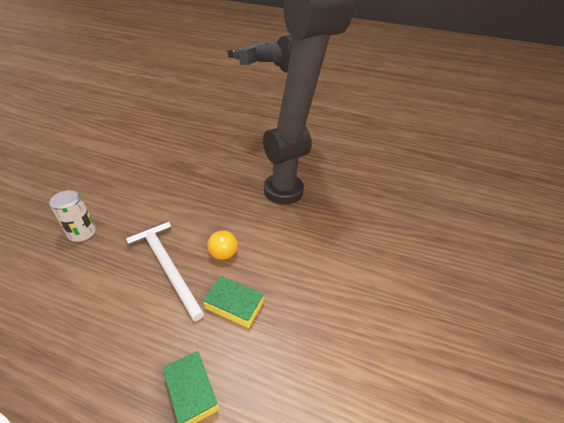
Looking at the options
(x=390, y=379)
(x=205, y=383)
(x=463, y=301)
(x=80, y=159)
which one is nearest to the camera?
(x=205, y=383)

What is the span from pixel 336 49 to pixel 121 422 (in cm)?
224.2

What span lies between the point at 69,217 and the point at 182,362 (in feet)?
1.494

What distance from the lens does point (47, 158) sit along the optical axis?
1.102 m

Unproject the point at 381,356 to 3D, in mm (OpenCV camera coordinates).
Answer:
(202, 293, 665)

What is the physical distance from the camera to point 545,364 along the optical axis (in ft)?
2.200

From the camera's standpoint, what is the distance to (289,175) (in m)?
0.950

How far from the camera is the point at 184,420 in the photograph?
0.534 m

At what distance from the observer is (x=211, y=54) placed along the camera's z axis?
1966 mm

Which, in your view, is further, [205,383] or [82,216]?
[82,216]

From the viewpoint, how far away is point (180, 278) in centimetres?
75.1

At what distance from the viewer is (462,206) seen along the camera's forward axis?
103.1 cm

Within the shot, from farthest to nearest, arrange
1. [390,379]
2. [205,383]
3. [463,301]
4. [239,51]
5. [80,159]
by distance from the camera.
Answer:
1. [80,159]
2. [239,51]
3. [463,301]
4. [390,379]
5. [205,383]

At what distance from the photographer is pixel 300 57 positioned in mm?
691

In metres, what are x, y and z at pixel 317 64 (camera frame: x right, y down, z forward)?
(0.076, -0.315, 0.706)

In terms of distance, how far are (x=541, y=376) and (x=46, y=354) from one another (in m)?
0.967

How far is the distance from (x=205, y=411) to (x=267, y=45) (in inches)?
36.30

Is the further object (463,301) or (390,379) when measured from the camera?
(463,301)

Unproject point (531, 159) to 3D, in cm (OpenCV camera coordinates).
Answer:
(95.8, -19.9, 126.5)

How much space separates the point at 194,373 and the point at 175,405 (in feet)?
0.186

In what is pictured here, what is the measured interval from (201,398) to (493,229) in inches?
35.23

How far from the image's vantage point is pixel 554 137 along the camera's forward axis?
4.640 ft
